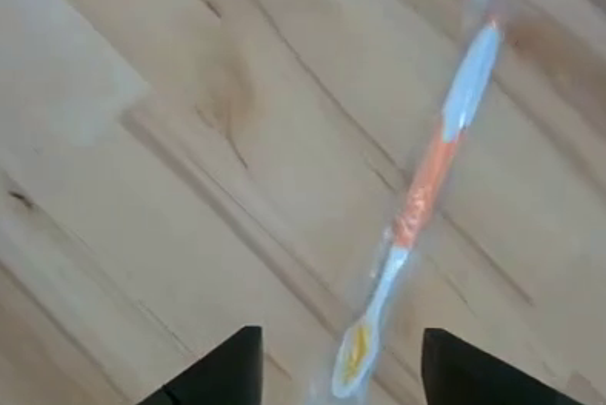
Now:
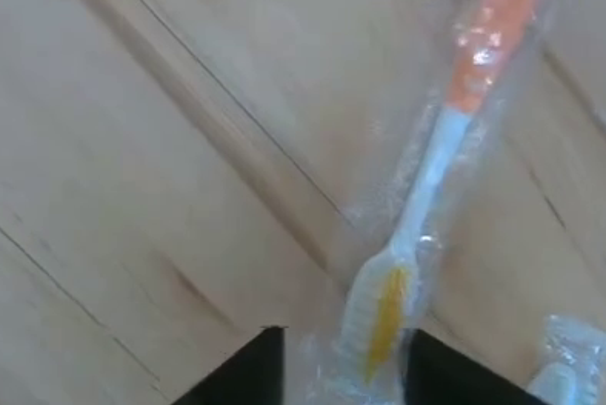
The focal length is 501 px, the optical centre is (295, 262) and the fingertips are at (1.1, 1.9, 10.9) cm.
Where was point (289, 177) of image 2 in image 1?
[305, 279]
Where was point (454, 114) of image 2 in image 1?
[399, 247]
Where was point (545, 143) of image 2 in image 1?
[451, 261]
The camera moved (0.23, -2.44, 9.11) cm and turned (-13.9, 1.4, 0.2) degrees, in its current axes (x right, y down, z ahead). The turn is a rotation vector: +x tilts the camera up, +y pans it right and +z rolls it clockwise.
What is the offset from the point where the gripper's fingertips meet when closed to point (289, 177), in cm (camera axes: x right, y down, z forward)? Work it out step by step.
Same point in image 1: (305, 279)
Lens distortion: small
Corrected for the turn = (305, 279) rotated by (13.9, -1.4, -0.2) degrees = (293, 156)
Shift in y = 156 - 177 = -21 px
Pixels from centre = 156 - 262 = -106 px
Depth = (focal length * move down - pixels from centre * move ahead) / shift = (501 * (-2.44) - (-106) * 9.11) / (-21) = (-1222.44 - (-965.66)) / (-21) = -256.78 / (-21) = 12.2 cm
Right of the camera = (x - centre x) * depth / focal length = (289 - 295) * 12.2 / 501 = -0.1 cm
Down from the camera = (y - centre y) * depth / focal length = (177 - 262) * 12.2 / 501 = -2.1 cm
Offset = (right, down, depth) - fingertips = (-0.1, -2.1, 12.2) - (1.1, 1.9, 10.9) = (-1.2, -4.0, 1.3) cm
Would the fingertips close on that exact spot? no
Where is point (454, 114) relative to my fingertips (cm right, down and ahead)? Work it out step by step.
Same point in image 1: (399, 247)
Lens distortion: small
Corrected for the turn = (399, 247) rotated by (13.9, -1.4, -0.2) degrees = (390, 122)
Shift in x = 390 - 454 = -64 px
Pixels from centre = 390 - 295 = 95 px
Depth = (focal length * move right - pixels from centre * move ahead) / shift = (501 * 0.23 - 95 * 9.11) / (-64) = (115.23 - 865.45) / (-64) = -750.22 / (-64) = 11.7 cm
Right of the camera = (x - centre x) * depth / focal length = (454 - 295) * 11.7 / 501 = 3.7 cm
Down from the camera = (y - centre y) * depth / focal length = (114 - 262) * 11.7 / 501 = -3.5 cm
Offset = (right, down, depth) - fingertips = (3.7, -3.5, 11.7) - (1.1, 1.9, 10.9) = (2.6, -5.4, 0.8) cm
Would the fingertips close on that exact spot? no
